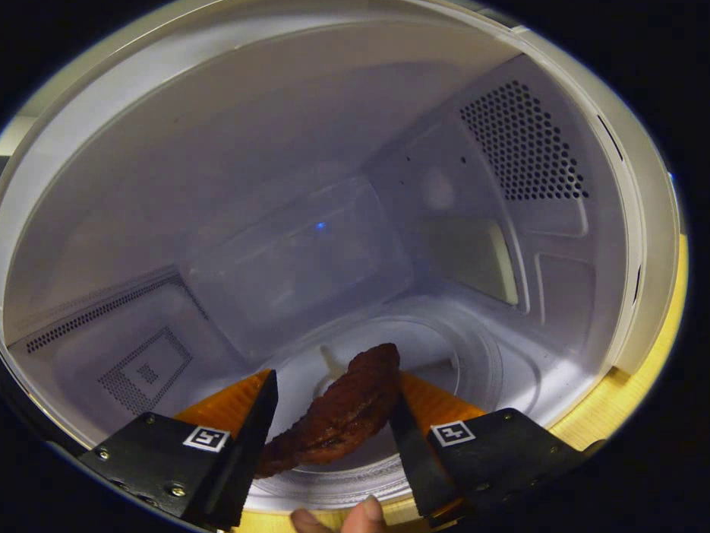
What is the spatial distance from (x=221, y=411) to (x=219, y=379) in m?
0.147

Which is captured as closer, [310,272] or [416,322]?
[416,322]

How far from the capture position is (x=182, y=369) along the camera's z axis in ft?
0.536

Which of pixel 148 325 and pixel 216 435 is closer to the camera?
pixel 216 435

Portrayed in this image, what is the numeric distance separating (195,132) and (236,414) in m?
0.142

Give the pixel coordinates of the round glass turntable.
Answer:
[487, 371]

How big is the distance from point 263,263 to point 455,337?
0.195m

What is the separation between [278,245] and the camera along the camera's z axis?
9.49 inches

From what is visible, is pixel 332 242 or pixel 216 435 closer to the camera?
pixel 216 435

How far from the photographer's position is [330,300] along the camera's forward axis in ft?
0.885

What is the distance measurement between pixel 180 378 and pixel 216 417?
0.129m

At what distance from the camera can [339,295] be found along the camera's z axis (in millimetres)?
271

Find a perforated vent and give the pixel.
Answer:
(521, 144)

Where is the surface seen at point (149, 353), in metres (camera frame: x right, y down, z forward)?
(-0.163, 0.080, 0.138)

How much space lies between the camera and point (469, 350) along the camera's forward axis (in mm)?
150

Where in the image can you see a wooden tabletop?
(623,401)

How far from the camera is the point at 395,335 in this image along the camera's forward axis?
205mm

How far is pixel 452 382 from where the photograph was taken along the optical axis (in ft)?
0.431

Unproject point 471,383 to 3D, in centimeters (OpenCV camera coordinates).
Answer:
(7.2, 7.7, 12.0)

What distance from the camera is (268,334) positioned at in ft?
0.841

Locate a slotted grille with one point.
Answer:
(99,310)
